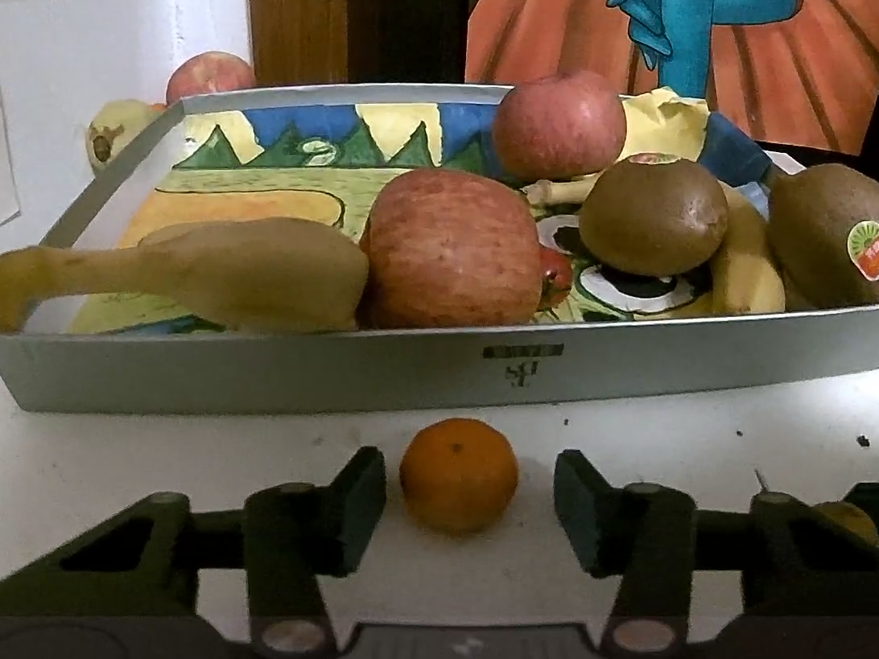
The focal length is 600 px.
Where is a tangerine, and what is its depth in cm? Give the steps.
Location: (458, 475)
Edges: (400, 460), (515, 493)
Size in pixels = sqrt((515 - 400)^2 + (493 - 460)^2) = 120 px
Real size ≈ 3.1 cm
Depth = focal length * real size / size in pixels = 600 * 3.1 / 120 = 15.5 cm
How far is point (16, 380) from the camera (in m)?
0.163
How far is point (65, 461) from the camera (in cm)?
16.0
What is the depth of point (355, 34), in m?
0.451
